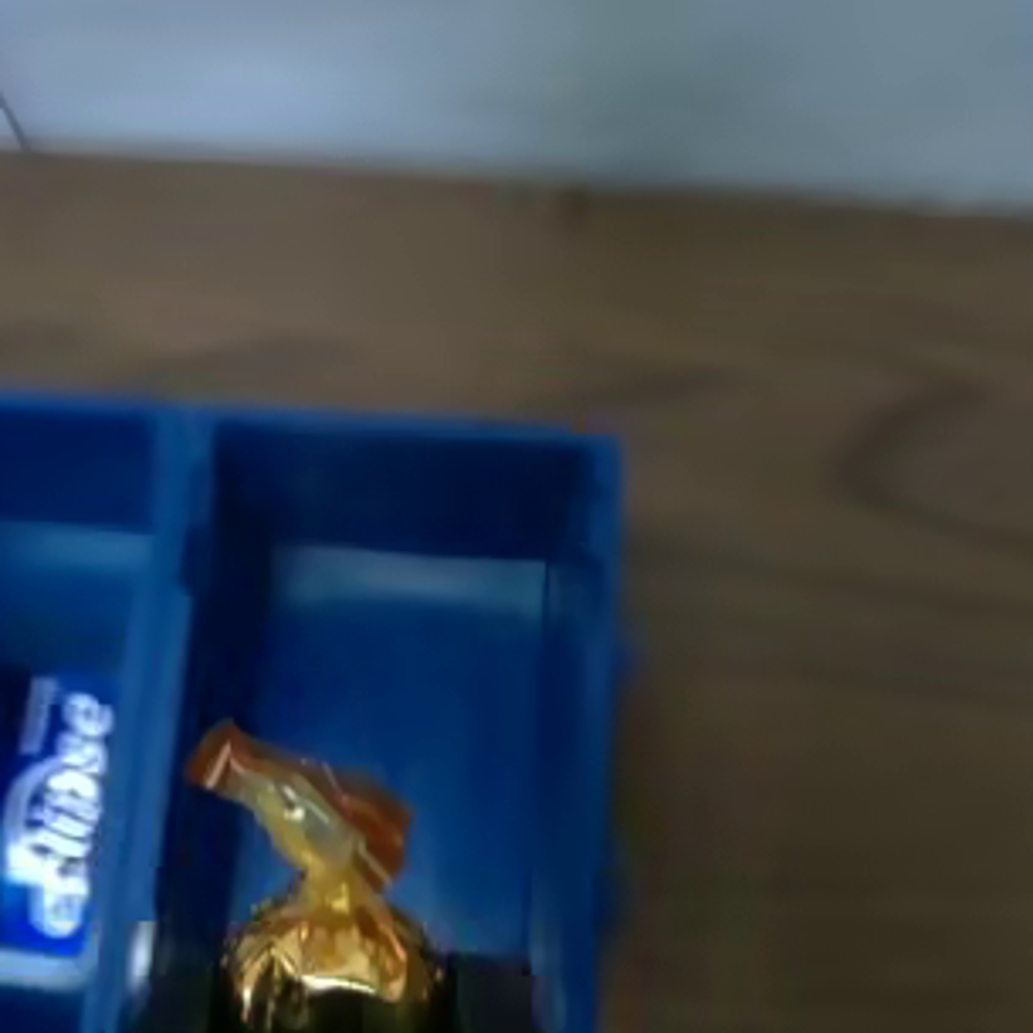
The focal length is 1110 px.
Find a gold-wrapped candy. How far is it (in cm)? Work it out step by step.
Position in the image: (326, 953)
Edges: (228, 979), (433, 955)
Apparent size = √((433 - 228)² + (979 - 955)²) = 206 px
Physical size ≈ 1.6 cm
Depth = focal length × physical size / apparent size = 1110 × 1.6 / 206 = 8.6 cm
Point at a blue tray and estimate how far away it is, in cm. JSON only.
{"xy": [326, 577], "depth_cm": 32.5}
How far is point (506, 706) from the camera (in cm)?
31.3
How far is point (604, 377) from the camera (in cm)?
34.3
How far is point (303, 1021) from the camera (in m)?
0.08
